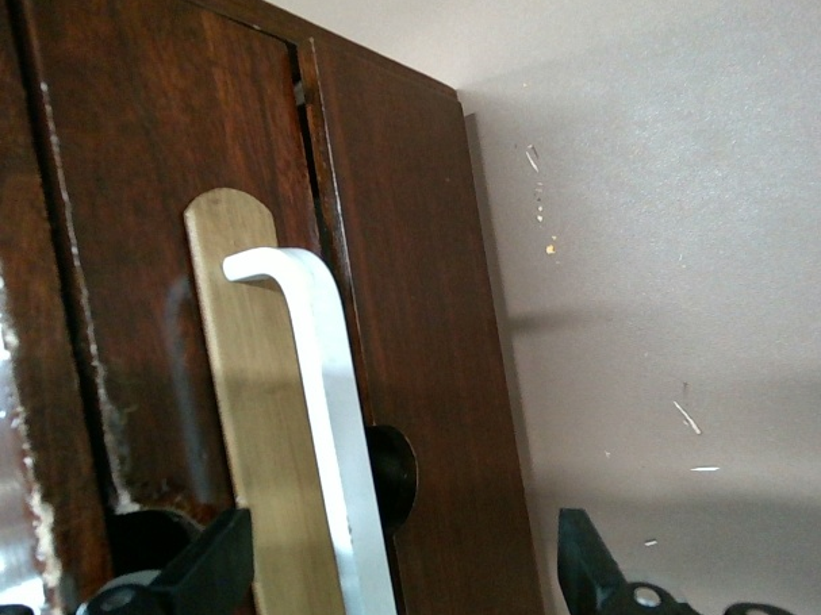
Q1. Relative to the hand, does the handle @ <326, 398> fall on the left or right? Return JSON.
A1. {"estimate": "left"}

